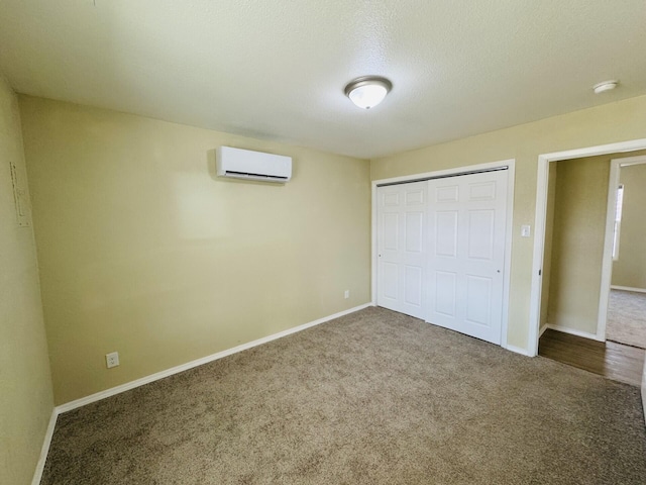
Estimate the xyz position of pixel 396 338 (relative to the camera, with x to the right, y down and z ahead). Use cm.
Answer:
(89, 117, 321)

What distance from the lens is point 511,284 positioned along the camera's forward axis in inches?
114

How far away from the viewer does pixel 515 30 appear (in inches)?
52.9

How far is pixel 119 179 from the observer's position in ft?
7.36

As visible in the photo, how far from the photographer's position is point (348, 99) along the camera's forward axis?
6.83 ft

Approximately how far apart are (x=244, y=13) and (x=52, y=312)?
2474 millimetres

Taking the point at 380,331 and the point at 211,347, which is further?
the point at 380,331

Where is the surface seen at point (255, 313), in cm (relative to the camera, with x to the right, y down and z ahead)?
(-80, 85, 314)

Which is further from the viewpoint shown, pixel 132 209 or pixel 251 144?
pixel 251 144

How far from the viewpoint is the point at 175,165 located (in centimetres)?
252

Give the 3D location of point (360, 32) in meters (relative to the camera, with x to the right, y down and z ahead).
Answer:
(0.19, -1.07, 1.35)

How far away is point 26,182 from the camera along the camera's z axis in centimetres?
189

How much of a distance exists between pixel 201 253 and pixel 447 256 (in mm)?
2961

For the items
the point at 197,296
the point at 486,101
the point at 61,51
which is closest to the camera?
the point at 61,51

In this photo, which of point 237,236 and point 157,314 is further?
point 237,236

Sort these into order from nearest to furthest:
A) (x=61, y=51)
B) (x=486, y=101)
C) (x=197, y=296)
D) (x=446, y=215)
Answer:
(x=61, y=51) < (x=486, y=101) < (x=197, y=296) < (x=446, y=215)

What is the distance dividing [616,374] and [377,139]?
10.7 ft

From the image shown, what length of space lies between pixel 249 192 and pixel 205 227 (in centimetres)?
63

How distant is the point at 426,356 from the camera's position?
9.20 feet

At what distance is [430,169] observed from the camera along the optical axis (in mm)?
3506

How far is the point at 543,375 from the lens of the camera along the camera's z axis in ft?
7.97

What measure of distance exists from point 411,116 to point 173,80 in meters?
1.95

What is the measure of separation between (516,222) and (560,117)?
1.03 meters
